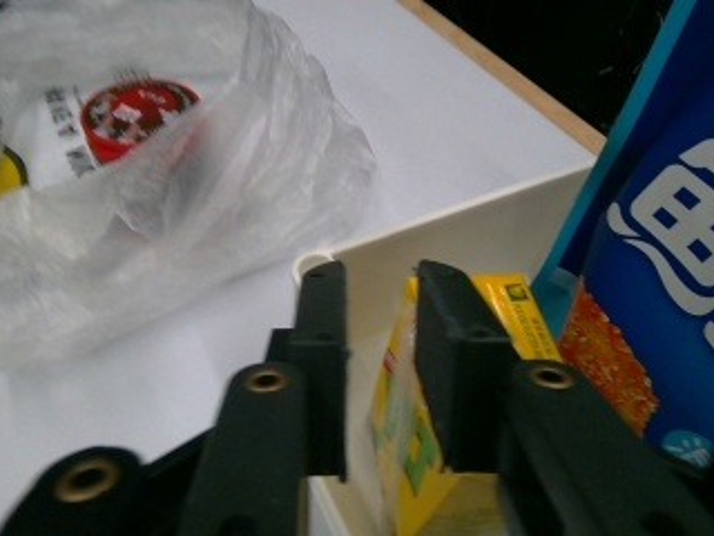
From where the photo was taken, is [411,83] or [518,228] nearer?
[518,228]

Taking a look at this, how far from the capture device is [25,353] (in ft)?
0.657

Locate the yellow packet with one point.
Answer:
(427, 445)

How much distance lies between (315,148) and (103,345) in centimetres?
16.7

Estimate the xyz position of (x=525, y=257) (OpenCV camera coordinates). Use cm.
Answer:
(9.9, -0.6, 28.9)

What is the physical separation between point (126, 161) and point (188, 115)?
1.48 inches

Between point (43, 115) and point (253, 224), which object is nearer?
point (253, 224)

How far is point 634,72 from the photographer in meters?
1.667

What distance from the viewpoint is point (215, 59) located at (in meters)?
0.393

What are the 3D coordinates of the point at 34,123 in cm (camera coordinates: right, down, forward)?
(-24.4, -10.9, 35.6)

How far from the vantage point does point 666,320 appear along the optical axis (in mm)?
145

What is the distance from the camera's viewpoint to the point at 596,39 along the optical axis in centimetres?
142.1

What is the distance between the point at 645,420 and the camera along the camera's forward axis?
0.150 metres

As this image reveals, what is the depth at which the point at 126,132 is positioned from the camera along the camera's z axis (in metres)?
0.246

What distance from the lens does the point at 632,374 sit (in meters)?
0.153

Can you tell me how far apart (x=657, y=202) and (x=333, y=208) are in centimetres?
19.3

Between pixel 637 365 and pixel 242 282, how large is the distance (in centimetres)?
20.6
